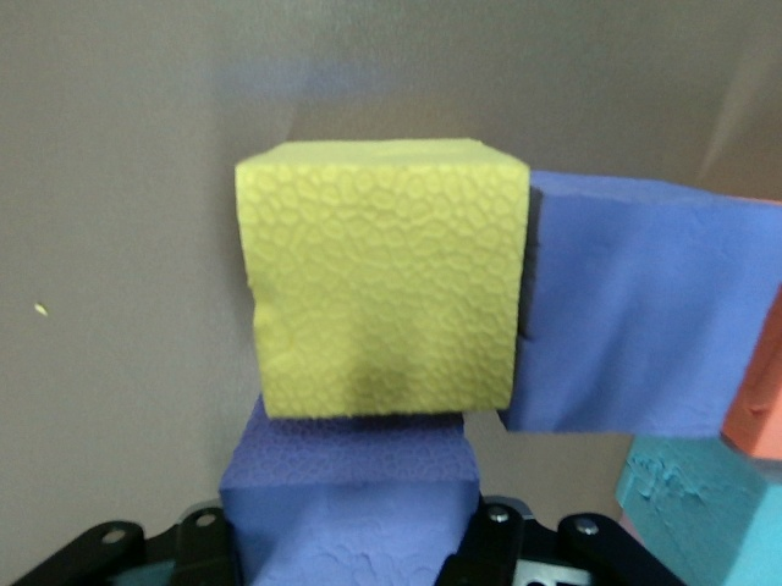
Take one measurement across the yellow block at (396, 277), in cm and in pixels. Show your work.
Actual size: about 5.7 cm
Edges: (249, 282), (522, 273)
Apparent size = sqrt((522 - 249)^2 + (282 - 273)^2) = 273 px
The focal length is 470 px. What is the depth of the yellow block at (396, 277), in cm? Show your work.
Distance from the camera = focal length * actual size / apparent size = 470 * 5.7 / 273 = 9.8 cm
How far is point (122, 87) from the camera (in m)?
0.14
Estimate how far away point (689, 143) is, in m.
0.15
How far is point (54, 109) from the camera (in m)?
0.14
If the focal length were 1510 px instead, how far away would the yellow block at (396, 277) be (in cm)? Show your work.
Distance from the camera = focal length * actual size / apparent size = 1510 * 5.7 / 273 = 31.5 cm
